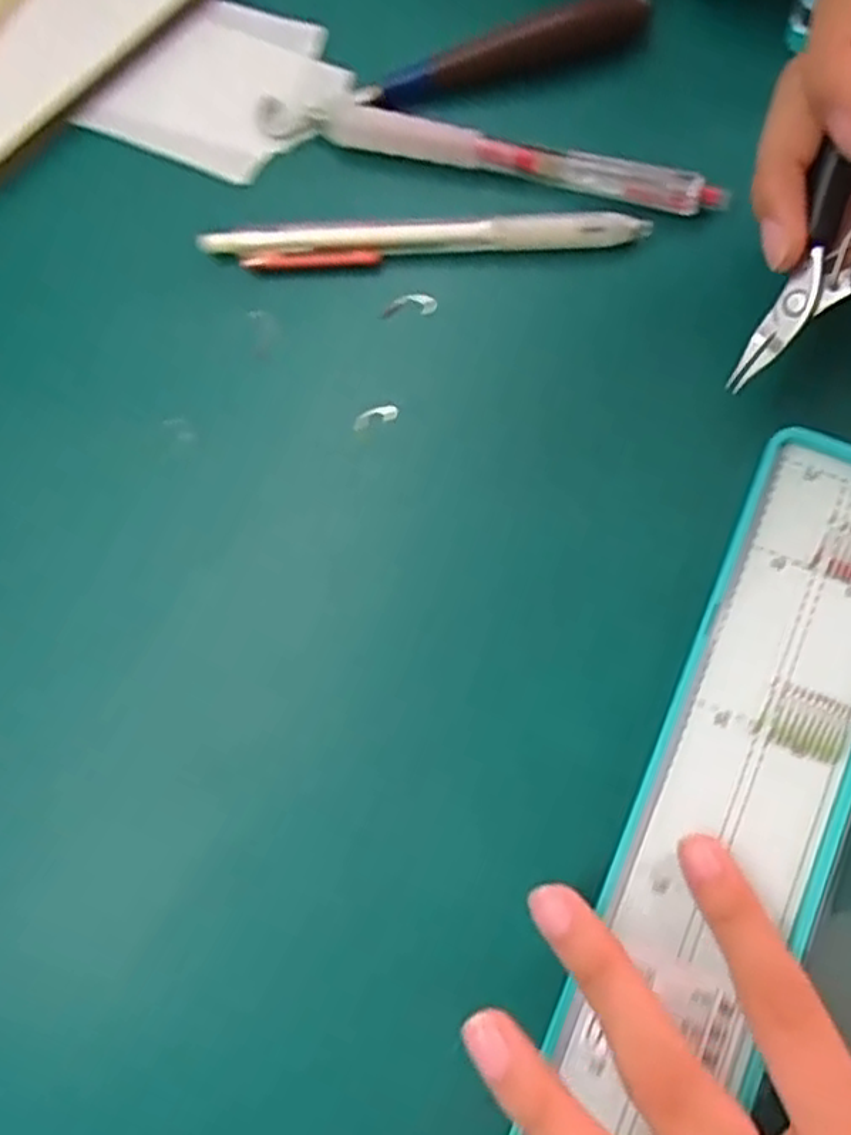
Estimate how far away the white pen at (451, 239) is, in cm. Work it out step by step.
Edge pixels: (202, 248), (651, 228)
True span parallel to the image plane ≈ 14.6 cm
Apparent span = √((651 − 202)² + (248 − 228)²) = 449 px
Focal length ≈ 900 px
Depth = focal length × true span ÷ apparent span = 900 × 14.6 ÷ 449 = 29.3 cm
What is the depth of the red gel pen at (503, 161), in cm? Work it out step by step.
Edge pixels: (322, 120), (725, 204)
True span parallel to the image plane ≈ 13.6 cm
Apparent span = √((725 − 322)² + (204 − 120)²) = 412 px
Depth = focal length × true span ÷ apparent span = 900 × 13.6 ÷ 412 = 29.7 cm
